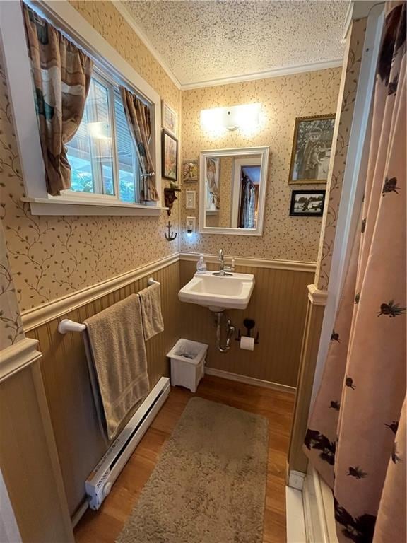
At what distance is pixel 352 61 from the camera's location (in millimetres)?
784

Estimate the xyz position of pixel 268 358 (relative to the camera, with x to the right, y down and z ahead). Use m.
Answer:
(0.57, 0.76, 1.92)

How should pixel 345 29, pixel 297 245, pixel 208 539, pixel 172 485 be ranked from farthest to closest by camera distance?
pixel 297 245
pixel 172 485
pixel 208 539
pixel 345 29

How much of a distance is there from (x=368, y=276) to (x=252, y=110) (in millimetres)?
1523

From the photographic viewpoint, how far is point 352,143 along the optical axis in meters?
0.83

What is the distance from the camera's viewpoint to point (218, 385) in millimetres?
1987

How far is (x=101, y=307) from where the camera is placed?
1120 millimetres

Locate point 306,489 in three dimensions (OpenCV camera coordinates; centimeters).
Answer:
(55, 116, 116)

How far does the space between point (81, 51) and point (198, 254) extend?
53.0 inches

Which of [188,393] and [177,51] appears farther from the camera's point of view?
[188,393]

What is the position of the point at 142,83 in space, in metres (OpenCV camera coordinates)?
(-0.35, -1.08, 1.25)

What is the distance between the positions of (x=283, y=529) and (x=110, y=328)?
131 cm

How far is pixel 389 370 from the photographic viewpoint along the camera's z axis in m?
0.59

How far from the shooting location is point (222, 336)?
2.02 meters

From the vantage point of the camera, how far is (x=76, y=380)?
3.34ft

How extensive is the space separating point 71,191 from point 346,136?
45.9 inches

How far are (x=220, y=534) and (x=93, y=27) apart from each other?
93.2 inches

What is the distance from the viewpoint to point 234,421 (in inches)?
64.4

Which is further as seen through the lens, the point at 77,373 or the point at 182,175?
the point at 182,175

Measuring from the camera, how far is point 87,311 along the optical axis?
104 cm

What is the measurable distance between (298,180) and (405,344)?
133cm

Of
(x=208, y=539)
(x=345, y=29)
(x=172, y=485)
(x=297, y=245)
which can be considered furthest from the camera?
(x=297, y=245)

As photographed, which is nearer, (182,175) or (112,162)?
(112,162)
